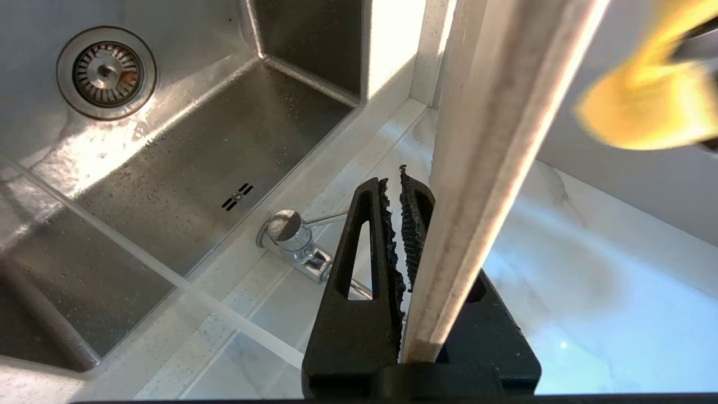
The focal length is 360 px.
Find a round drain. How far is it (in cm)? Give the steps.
Pixel: (105, 60)
Endpoints: (106, 27), (106, 119)
Span in pixels = 119 - 27 = 92 px
Actual span ~ 11.3 cm
Distance = focal length * actual span / span in pixels = 360 * 11.3 / 92 = 44.2 cm
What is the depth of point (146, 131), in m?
0.520
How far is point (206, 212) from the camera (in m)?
0.486
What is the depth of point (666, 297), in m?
0.553
